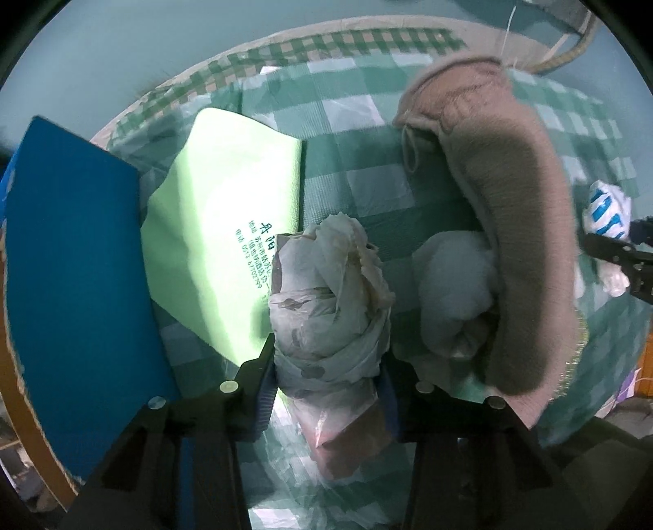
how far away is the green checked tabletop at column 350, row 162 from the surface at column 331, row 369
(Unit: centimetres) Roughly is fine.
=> About 12 cm.
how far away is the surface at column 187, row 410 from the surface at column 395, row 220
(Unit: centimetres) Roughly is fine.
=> About 14 cm.
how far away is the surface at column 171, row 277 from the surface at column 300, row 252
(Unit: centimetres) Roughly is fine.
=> About 11 cm.
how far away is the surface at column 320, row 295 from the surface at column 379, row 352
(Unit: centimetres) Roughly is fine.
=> About 3 cm.
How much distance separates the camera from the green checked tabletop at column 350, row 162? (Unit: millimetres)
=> It's about 141 mm away.
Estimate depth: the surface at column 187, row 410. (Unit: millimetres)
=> 66 mm.
